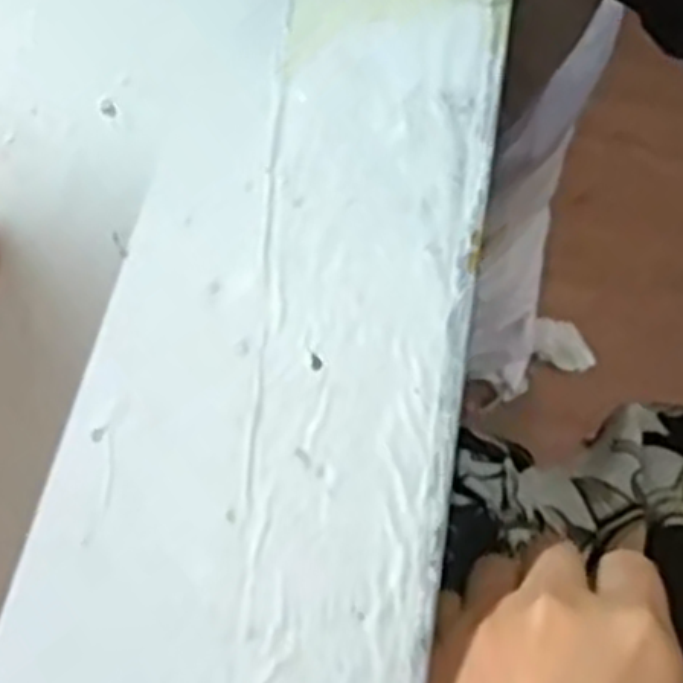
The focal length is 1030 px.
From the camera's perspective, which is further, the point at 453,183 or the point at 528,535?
the point at 528,535

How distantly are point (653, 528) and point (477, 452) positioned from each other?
0.230 feet

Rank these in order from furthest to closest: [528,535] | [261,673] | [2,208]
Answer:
1. [528,535]
2. [2,208]
3. [261,673]

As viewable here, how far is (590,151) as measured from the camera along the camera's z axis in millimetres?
1123

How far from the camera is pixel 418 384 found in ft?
0.997

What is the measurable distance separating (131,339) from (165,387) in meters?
0.018

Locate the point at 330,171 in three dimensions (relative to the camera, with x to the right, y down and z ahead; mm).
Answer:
(-4, -53, 320)

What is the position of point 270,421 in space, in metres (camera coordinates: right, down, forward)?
(-0.020, 0.022, 0.297)

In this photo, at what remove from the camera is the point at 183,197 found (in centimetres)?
31.4

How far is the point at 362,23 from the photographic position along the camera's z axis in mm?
339

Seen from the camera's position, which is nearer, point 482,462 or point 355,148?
point 355,148

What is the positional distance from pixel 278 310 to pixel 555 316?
0.873m

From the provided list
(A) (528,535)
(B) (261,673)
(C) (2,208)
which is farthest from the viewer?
(A) (528,535)

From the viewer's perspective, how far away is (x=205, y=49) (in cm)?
32.9

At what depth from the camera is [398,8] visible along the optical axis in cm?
34.1

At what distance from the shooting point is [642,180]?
1.126 metres

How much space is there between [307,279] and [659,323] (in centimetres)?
91.0

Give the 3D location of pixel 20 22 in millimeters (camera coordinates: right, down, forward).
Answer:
(-107, -107, 329)

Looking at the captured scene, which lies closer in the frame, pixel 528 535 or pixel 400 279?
pixel 400 279

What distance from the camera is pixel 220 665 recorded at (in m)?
0.278

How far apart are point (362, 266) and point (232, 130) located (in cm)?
6.1

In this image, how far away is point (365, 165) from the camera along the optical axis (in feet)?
1.056

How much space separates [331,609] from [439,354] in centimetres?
7.7
